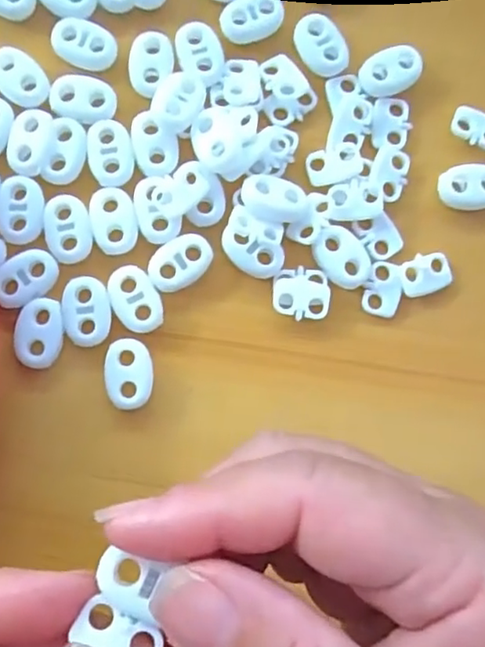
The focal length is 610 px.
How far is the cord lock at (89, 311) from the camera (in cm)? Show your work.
Edges: (86, 276), (86, 347)
True span ≈ 2.3 cm
Span in the image = 347 - 276 = 71 px
Distance = focal length * true span / span in the image = 610 * 2.3 / 71 = 19.8 cm
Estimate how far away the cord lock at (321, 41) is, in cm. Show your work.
Edges: (302, 17), (340, 73)
True span ≈ 2.3 cm
Span in the image = sqrt((340 - 302)^2 + (73 - 17)^2) = 68 px
Distance = focal length * true span / span in the image = 610 * 2.3 / 68 = 20.6 cm
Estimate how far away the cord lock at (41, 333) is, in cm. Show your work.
Edges: (39, 297), (39, 369)
True span ≈ 2.3 cm
Span in the image = 369 - 297 = 72 px
Distance = focal length * true span / span in the image = 610 * 2.3 / 72 = 19.5 cm
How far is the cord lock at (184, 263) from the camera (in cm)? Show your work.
Edges: (151, 280), (210, 245)
True span ≈ 2.3 cm
Span in the image = sqrt((210 - 151)^2 + (280 - 245)^2) = 69 px
Distance = focal length * true span / span in the image = 610 * 2.3 / 69 = 20.3 cm
